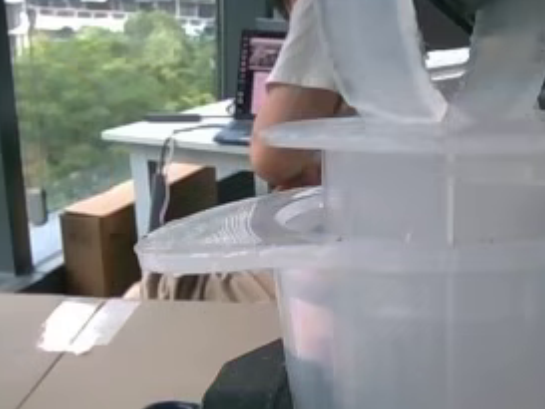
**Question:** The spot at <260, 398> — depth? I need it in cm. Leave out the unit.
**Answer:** 8.2

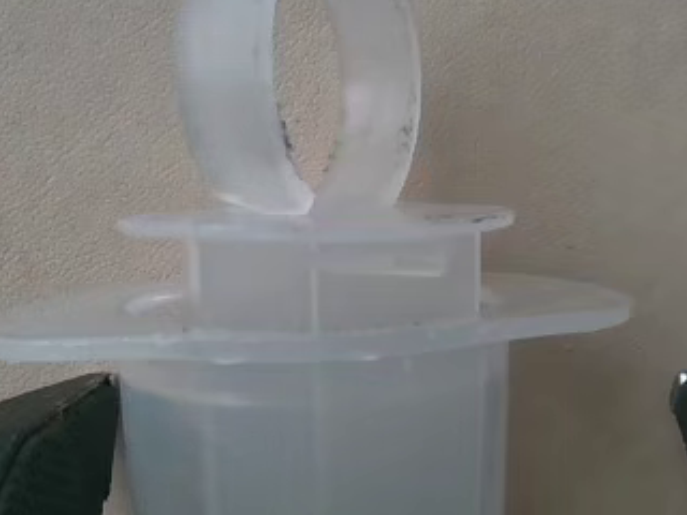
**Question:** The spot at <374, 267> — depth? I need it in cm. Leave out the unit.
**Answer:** 7.9

